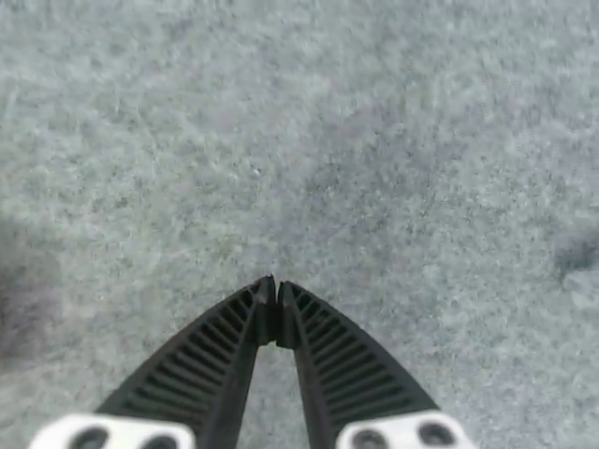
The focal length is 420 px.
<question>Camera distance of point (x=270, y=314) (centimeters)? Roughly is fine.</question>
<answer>12 cm</answer>
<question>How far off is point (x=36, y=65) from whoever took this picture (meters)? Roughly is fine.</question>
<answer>0.19 m</answer>
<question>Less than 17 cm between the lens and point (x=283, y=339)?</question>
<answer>Yes</answer>
